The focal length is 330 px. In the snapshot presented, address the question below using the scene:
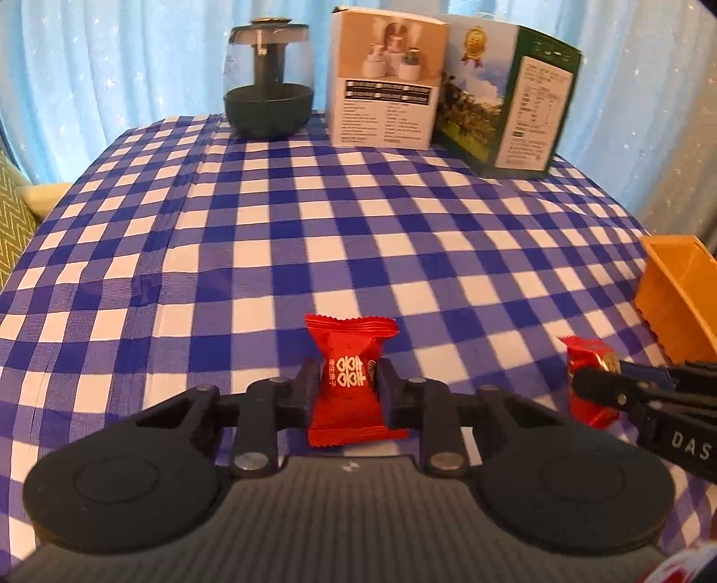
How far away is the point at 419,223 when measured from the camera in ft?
0.973

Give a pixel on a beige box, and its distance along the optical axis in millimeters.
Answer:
(386, 76), 350 millimeters

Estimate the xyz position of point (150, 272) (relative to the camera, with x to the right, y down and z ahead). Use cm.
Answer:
(-15.3, -0.9, 22.6)

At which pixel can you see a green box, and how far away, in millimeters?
(520, 99), 312 millimeters

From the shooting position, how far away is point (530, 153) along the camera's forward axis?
37.1cm

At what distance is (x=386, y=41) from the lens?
316 mm

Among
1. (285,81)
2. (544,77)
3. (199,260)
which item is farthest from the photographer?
(285,81)

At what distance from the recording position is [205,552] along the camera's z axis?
0.035 metres

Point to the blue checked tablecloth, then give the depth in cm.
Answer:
(314,224), 28.0 cm

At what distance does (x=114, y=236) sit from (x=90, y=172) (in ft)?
0.674

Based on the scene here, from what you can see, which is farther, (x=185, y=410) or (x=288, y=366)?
(x=288, y=366)

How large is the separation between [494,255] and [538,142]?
0.219m

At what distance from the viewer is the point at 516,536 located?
37mm

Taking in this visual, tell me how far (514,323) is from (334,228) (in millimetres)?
164

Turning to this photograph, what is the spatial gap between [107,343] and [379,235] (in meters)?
0.227

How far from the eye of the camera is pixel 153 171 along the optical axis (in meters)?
0.338

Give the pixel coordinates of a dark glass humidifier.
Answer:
(268, 81)

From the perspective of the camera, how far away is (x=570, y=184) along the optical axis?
0.422 metres

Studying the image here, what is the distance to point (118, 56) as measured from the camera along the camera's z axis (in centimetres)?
51.3

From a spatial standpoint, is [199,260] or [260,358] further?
[199,260]

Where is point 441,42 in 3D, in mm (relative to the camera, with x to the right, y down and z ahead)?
(113, -294, 320)
